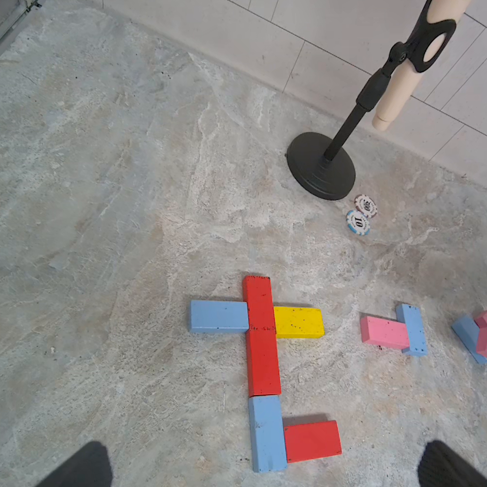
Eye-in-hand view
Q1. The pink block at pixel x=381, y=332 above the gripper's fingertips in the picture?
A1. Yes.

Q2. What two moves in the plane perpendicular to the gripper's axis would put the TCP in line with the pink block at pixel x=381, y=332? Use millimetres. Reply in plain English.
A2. Aligning the claw with the pink block at pixel x=381, y=332 in the gripper's frame takes 141 millimetres to the right and 159 millimetres down.

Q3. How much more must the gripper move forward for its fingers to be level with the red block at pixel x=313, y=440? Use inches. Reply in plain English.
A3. The red block at pixel x=313, y=440 lies ahead of the gripper tips, along the gripper axis, by 6 inches.

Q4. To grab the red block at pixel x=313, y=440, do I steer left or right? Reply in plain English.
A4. Horizontally, the red block at pixel x=313, y=440 is offset from the gripper to the right.

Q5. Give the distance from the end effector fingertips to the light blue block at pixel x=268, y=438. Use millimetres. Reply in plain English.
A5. The gap from the gripper tips to the light blue block at pixel x=268, y=438 is around 226 millimetres.

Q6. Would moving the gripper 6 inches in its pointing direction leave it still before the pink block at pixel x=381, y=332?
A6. Yes

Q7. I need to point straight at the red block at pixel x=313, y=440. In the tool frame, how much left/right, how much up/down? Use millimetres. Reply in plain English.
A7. The alignment correction needed for the red block at pixel x=313, y=440 in the end effector's frame is 46 millimetres to the right and 195 millimetres down.

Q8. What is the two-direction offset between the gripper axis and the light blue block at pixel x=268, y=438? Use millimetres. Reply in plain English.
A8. The alignment correction needed for the light blue block at pixel x=268, y=438 in the end effector's frame is 2 millimetres to the right and 179 millimetres down.

